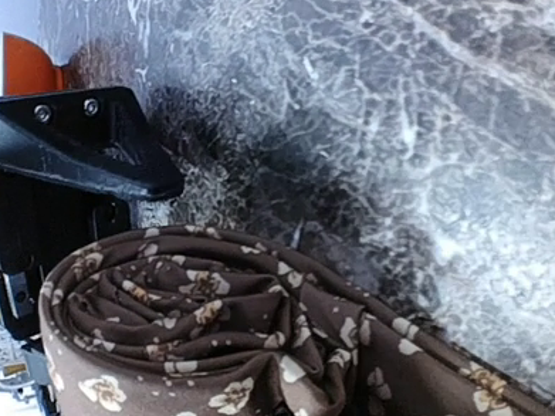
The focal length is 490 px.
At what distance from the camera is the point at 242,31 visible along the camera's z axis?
0.127 m

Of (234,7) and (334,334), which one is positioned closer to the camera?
(334,334)

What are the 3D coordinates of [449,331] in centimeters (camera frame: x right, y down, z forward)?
(3.0, 2.2, 8.0)

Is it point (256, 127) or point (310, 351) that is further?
point (256, 127)

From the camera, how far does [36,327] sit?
0.207 meters

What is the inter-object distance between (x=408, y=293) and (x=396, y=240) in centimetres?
1.0

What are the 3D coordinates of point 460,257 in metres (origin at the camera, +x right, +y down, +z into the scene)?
(0.030, 0.009, 0.077)

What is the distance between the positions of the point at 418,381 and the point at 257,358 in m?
0.030

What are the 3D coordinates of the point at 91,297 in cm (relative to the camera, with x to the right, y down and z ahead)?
(-4.2, 2.0, 10.3)

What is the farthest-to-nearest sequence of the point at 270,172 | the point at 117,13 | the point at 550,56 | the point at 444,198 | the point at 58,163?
1. the point at 117,13
2. the point at 58,163
3. the point at 270,172
4. the point at 444,198
5. the point at 550,56

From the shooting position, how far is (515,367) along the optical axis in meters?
0.069

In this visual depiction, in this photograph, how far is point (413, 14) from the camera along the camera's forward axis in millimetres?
78

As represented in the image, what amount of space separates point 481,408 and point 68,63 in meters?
0.385

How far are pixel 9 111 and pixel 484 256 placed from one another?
15.6cm

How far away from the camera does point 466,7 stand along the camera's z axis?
6.8 centimetres

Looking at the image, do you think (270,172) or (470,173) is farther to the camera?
(270,172)

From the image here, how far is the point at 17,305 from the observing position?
0.644 feet

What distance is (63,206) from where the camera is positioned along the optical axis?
0.199 m

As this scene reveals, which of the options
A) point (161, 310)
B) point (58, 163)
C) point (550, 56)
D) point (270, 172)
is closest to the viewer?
point (550, 56)

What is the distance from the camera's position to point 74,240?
0.673 ft

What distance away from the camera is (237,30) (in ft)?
0.421

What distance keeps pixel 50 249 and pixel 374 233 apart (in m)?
0.157

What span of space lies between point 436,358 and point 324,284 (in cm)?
3.2
